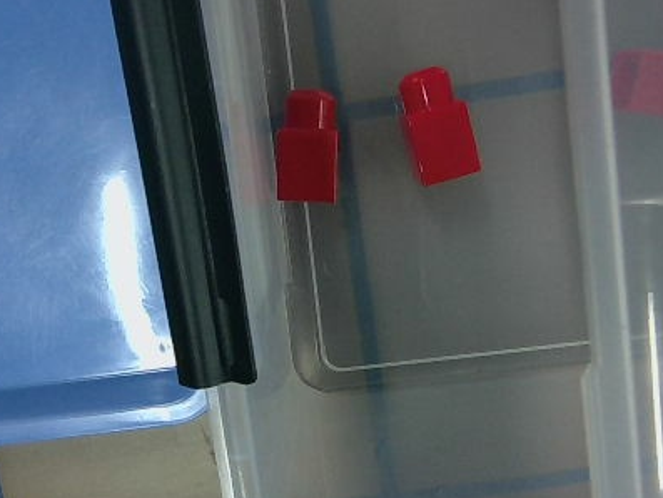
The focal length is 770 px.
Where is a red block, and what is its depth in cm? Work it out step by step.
Pixel: (435, 119)
Edges: (423, 70), (452, 180)
Apparent size = √((452 - 423)² + (180 - 70)²) = 114 px
True size ≈ 5.8 cm
Distance from the camera = focal length × true size / apparent size = 770 × 5.8 / 114 = 39.2 cm
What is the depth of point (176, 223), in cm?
25.8
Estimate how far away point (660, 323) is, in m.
0.446
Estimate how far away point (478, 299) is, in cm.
44.5
